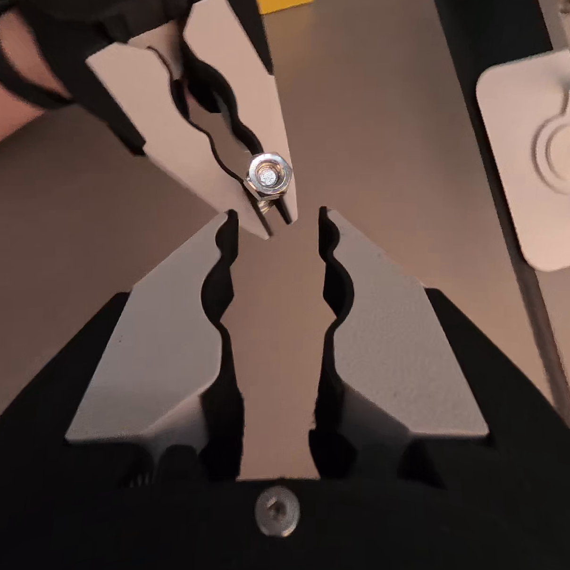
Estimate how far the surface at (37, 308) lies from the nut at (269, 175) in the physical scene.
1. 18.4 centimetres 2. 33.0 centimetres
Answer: 2
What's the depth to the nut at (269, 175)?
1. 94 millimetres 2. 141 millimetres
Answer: 2
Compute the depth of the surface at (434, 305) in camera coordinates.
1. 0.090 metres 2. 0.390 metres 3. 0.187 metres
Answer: 1
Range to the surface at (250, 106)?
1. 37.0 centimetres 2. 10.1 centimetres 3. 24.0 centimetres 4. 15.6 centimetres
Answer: 4
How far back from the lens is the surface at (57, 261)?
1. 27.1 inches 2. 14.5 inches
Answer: 2
